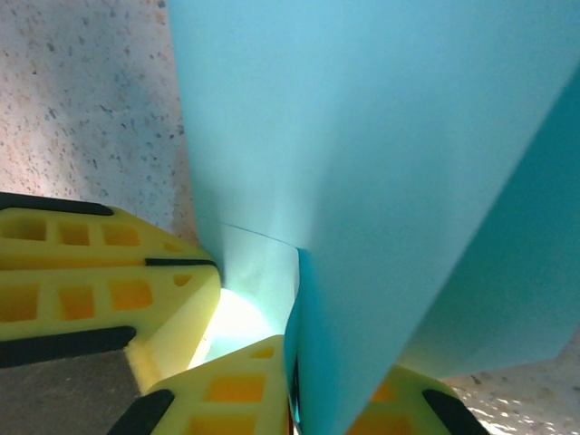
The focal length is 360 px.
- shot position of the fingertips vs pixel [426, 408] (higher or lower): higher
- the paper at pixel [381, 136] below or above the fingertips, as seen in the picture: above
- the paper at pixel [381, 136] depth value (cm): 6.9
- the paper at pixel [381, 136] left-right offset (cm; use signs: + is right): 1.6
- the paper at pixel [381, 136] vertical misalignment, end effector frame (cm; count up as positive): 5.7
